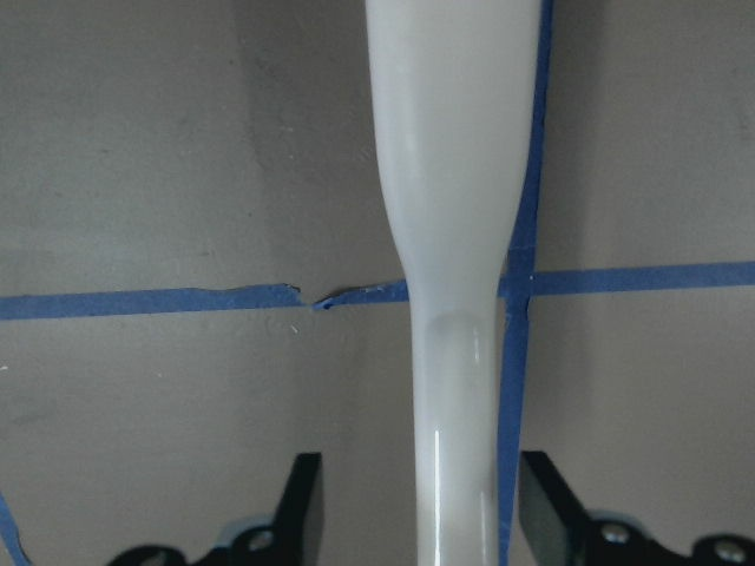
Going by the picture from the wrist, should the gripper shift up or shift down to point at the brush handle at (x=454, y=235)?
From the wrist cam's viewpoint, getting the tool on the brush handle at (x=454, y=235) means going up.

